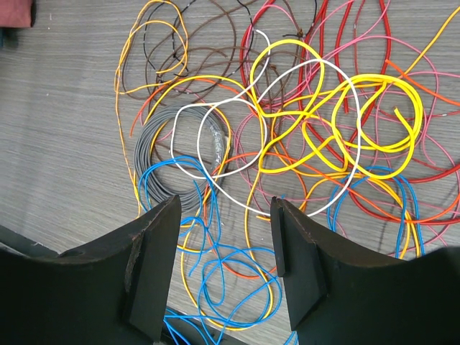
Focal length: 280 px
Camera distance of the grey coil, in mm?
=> ~319 millimetres
